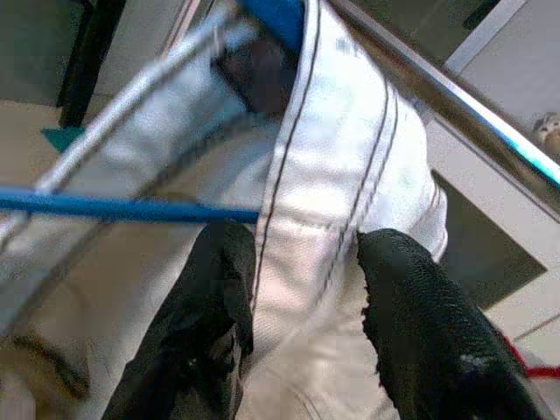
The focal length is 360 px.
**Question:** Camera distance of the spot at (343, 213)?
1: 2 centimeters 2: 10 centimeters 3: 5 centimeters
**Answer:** 2

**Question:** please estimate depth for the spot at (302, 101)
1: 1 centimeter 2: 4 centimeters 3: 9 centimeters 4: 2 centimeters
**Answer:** 3

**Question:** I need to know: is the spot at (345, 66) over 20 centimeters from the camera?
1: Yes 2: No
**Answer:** 2

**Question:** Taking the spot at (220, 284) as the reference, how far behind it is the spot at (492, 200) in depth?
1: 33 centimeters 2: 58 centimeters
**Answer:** 2

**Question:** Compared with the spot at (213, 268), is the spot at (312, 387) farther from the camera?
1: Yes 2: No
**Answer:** 1

